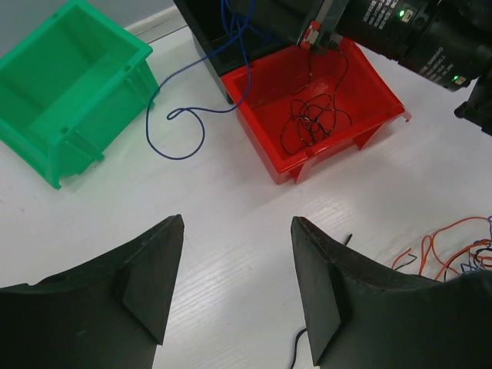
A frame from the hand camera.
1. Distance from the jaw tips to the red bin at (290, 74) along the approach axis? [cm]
About 23.8 cm, forward only.
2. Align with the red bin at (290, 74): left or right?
Confirmed: right.
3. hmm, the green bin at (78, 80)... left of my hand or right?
Confirmed: left.
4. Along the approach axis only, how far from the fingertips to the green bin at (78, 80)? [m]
Approximately 0.274 m.
